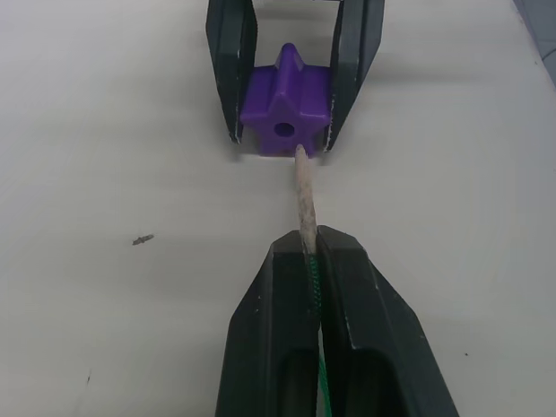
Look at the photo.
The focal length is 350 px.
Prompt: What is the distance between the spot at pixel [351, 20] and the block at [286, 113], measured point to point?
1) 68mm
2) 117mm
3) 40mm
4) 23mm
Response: 3)

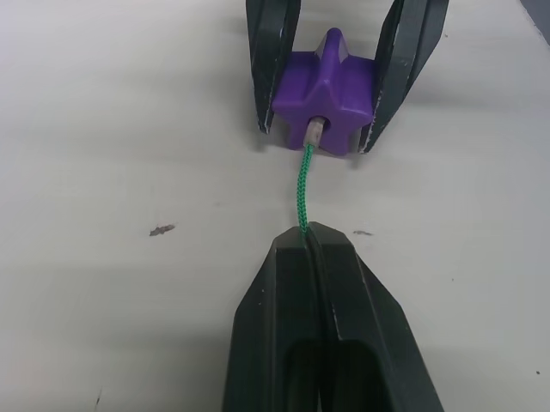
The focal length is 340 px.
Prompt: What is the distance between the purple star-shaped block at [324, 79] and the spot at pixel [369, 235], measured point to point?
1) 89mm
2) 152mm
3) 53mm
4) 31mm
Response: 3)

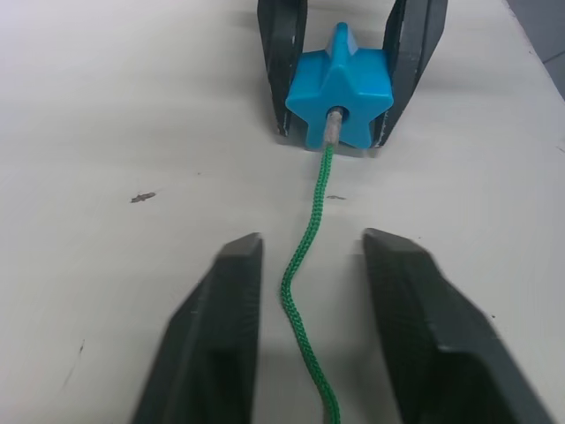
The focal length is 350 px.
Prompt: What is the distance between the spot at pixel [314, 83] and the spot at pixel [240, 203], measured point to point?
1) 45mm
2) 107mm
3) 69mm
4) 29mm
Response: 1)

